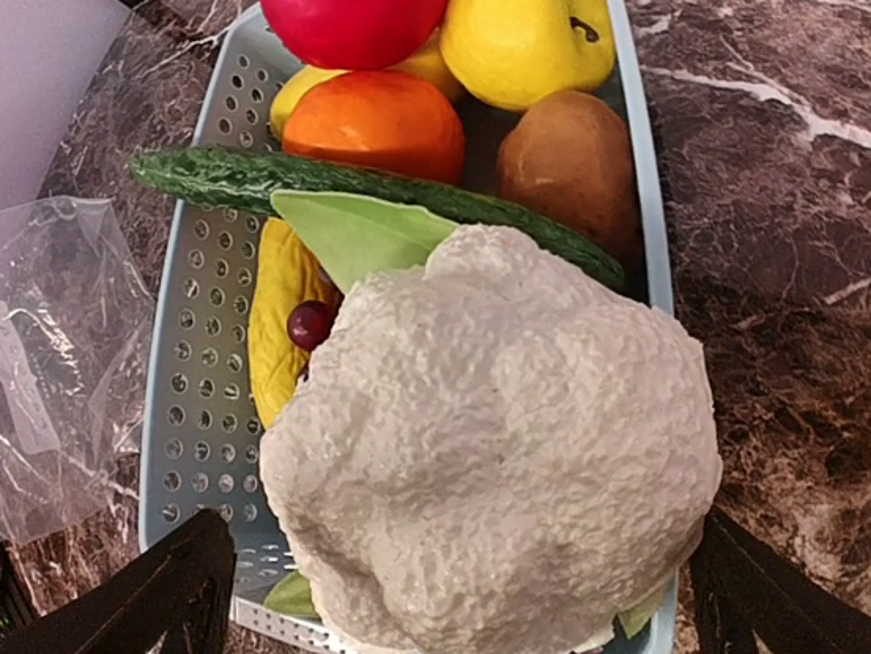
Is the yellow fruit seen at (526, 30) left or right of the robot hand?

The yellow fruit seen at (526, 30)? right.

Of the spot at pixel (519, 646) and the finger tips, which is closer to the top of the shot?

The finger tips are nearer the top of the shot than the spot at pixel (519, 646).

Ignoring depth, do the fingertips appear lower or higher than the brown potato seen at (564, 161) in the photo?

The fingertips are lower in the photo.

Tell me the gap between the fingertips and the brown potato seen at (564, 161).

0.127 m, roughly.

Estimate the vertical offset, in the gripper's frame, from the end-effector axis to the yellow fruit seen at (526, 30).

It's 0.090 m up in the gripper's frame.

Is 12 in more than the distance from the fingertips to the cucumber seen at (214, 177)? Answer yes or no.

yes

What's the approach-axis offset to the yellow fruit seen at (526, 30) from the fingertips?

About 0.151 m, forward only.

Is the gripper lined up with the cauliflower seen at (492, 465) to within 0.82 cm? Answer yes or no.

no

